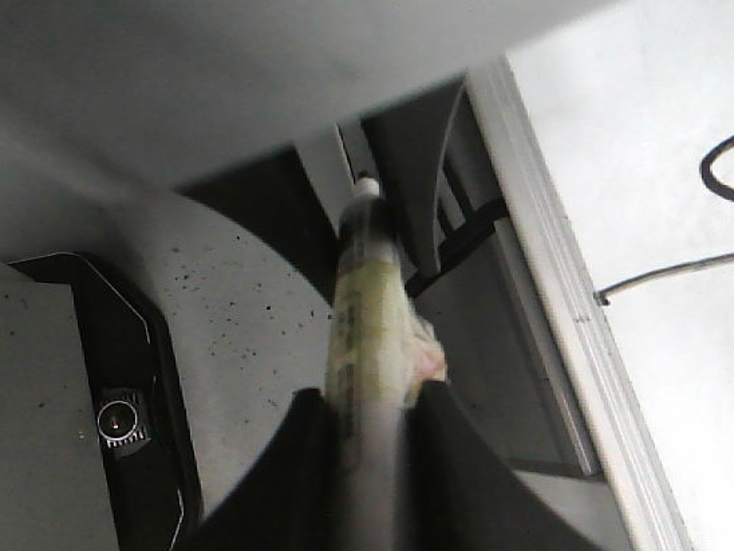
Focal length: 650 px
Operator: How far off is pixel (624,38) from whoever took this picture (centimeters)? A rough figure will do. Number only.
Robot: 24
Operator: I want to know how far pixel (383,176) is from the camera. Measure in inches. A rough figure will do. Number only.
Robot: 5
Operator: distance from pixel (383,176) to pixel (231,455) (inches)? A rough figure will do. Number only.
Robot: 38
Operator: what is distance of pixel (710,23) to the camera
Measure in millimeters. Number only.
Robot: 223
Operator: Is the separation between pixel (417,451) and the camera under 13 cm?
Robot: yep
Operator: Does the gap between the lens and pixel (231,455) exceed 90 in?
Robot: nope
